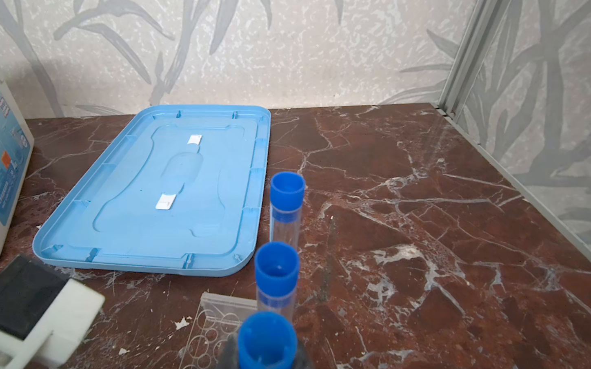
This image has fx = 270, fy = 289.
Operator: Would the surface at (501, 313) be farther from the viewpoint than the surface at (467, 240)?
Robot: Nope.
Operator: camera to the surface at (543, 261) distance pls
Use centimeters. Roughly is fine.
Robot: Roughly 31 cm.
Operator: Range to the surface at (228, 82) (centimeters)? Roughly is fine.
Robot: Roughly 55 cm.
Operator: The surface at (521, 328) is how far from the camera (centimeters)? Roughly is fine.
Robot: Roughly 26 cm.
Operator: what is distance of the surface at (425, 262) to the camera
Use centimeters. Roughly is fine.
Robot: Roughly 30 cm.
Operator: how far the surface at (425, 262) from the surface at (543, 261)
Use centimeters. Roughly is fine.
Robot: Roughly 12 cm.
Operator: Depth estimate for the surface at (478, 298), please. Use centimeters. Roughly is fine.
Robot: Roughly 28 cm.
